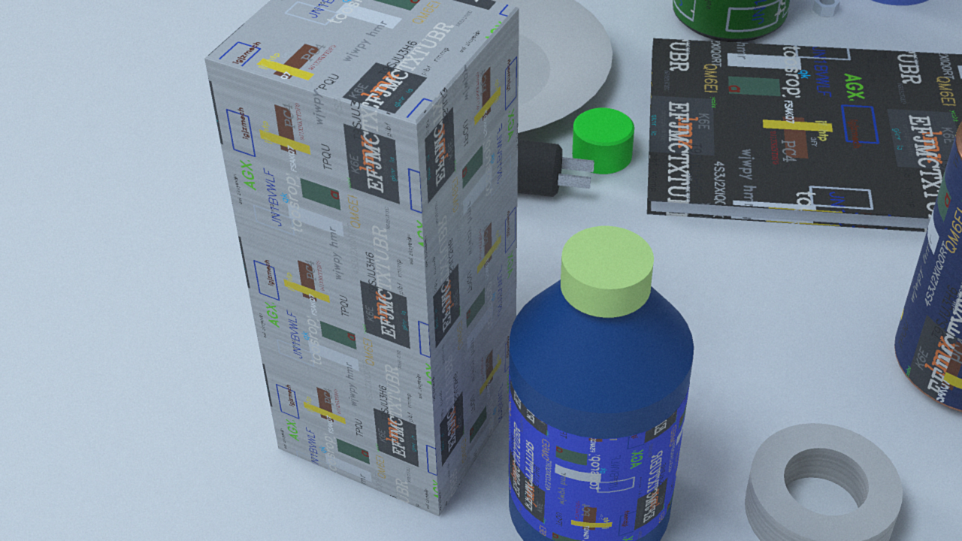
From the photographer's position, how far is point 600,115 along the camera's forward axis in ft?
2.21

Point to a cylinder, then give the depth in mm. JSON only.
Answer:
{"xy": [603, 139], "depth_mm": 658}

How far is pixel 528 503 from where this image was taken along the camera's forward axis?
0.49m

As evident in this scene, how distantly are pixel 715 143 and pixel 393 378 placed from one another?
0.27m

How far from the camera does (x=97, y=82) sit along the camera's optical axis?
733 mm

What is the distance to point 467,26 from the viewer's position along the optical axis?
42.1 centimetres

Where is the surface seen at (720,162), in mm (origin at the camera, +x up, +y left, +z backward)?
(54, -119, -661)

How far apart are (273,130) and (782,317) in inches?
10.92

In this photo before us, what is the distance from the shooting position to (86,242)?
63.9 cm

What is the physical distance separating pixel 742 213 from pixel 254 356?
0.24m

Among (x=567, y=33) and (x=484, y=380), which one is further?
(x=567, y=33)

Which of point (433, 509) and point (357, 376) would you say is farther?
point (433, 509)

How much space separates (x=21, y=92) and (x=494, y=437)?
0.35 metres

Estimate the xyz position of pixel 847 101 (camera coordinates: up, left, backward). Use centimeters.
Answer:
(8.9, -19.2, -69.6)

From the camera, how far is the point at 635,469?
463mm

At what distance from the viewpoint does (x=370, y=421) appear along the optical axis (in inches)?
19.70

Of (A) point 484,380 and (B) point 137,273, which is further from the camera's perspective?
(B) point 137,273

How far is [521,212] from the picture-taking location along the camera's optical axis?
0.65 metres
